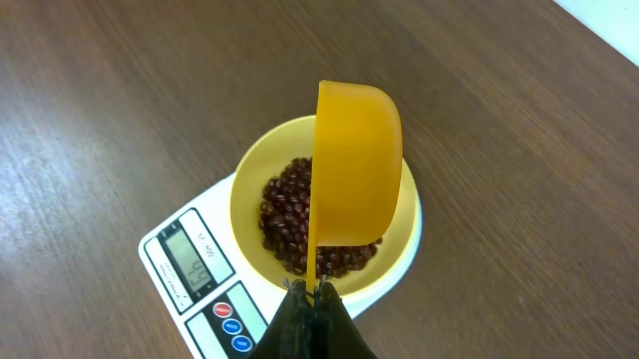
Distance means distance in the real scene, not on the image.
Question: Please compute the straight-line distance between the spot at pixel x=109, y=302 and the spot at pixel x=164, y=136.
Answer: 0.158 metres.

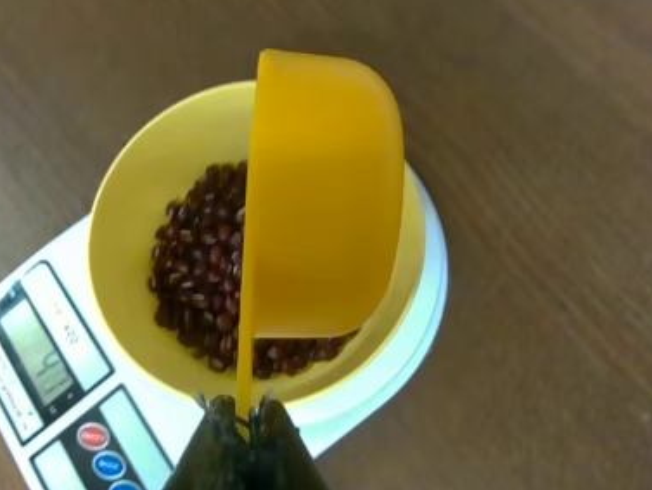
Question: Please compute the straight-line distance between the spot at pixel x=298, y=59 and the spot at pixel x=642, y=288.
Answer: 0.231 metres.

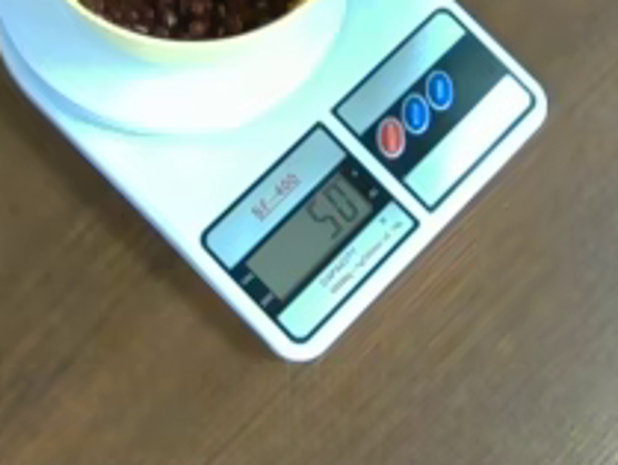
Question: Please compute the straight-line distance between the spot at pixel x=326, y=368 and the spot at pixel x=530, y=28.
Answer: 0.174 metres.

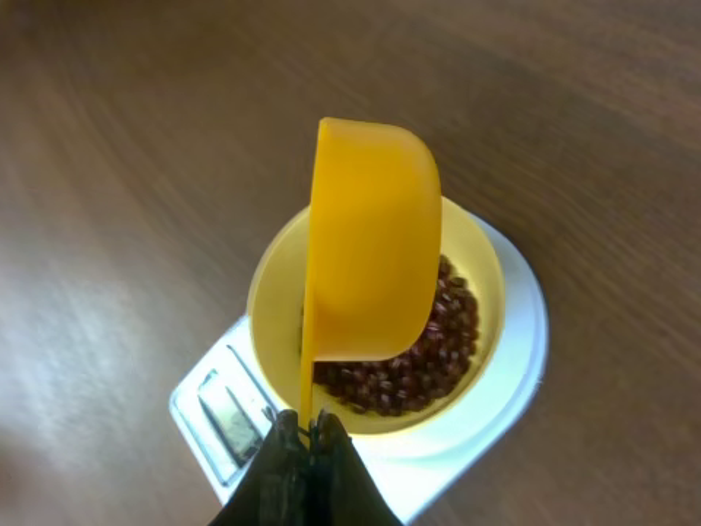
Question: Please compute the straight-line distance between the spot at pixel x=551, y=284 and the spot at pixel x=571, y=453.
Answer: 0.091 metres.

